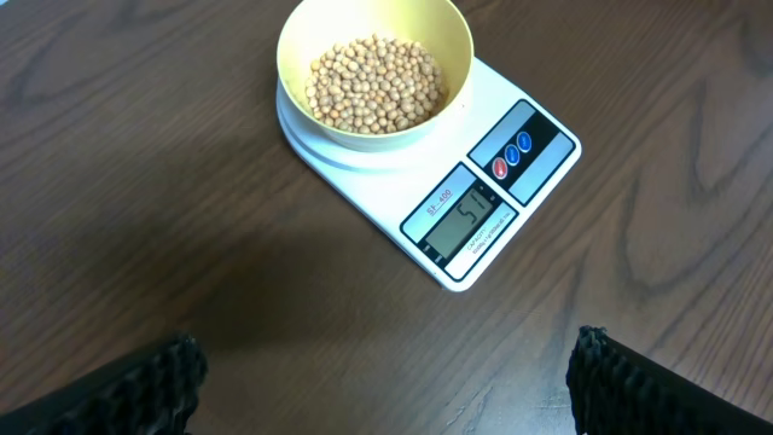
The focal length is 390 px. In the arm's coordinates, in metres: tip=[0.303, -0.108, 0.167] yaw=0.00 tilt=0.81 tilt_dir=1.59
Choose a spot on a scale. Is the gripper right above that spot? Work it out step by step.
Scale: pixel (449, 192)
Spot straight below the gripper: (392, 361)
Error right in the picture ≈ 0.040 m
Error up in the picture ≈ 0.110 m
Picture right, in the arm's axes = (cos(yaw), sin(yaw)) = (cos(0.00), sin(0.00)) = (1.000, 0.000)
Picture up, in the arm's axes = (-sin(yaw), cos(yaw)) = (0.000, 1.000)
Move = error right × picture right + error up × picture up = 0.040 × (1.000, 0.000) + 0.110 × (0.000, 1.000) = (0.040, 0.110) m
Target = tip + move = (0.303, -0.108) + (0.040, 0.110) = (0.343, 0.002) m
Length of the move = √(0.040² + 0.110²) = 0.117 m
Lined up (within 0.02 m)? 0.117 ≥ 0.02, so no
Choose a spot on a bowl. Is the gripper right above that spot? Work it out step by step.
Bowl: pixel (326, 22)
Spot straight below the gripper: (392, 361)
Error right in the picture ≈ -0.044 m
Error up in the picture ≈ 0.215 m
Picture right, in the arm's axes = (cos(yaw), sin(yaw)) = (cos(0.00), sin(0.00)) = (1.000, 0.000)
Picture up, in the arm's axes = (-sin(yaw), cos(yaw)) = (0.000, 1.000)
Move = error right × picture right + error up × picture up = -0.044 × (1.000, 0.000) + 0.215 × (0.000, 1.000) = (-0.044, 0.215) m
Target = tip + move = (0.303, -0.108) + (-0.044, 0.215) = (0.259, 0.107) m
Length of the move = √((-0.044)² + 0.215²) = 0.219 m
Lined up (within 0.02 m)? 0.219 ≥ 0.02, so no
